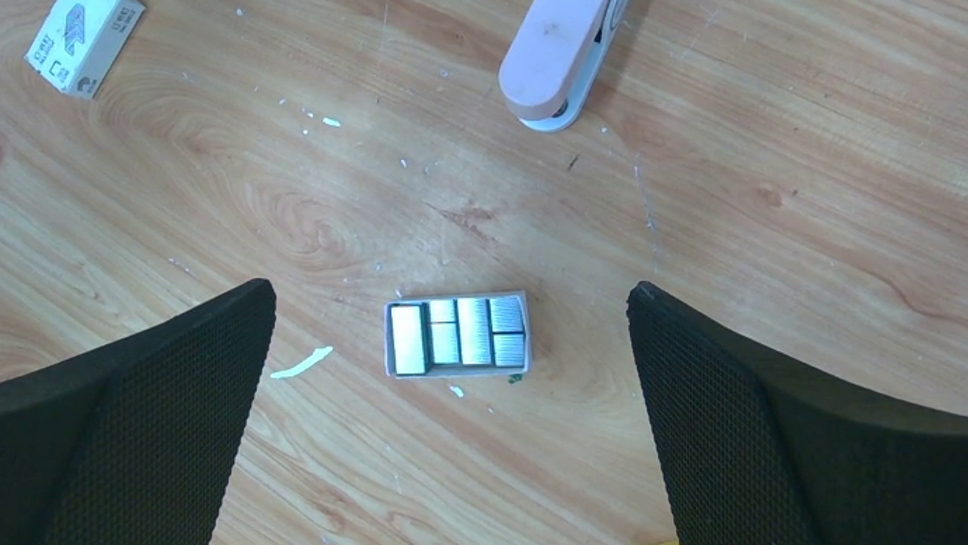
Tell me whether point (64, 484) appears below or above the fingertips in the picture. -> below
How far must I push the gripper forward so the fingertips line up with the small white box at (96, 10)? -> 16.7 cm
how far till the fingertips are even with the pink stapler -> 8.8 cm
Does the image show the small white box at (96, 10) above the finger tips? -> yes
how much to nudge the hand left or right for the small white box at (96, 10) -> left: 16.8 cm
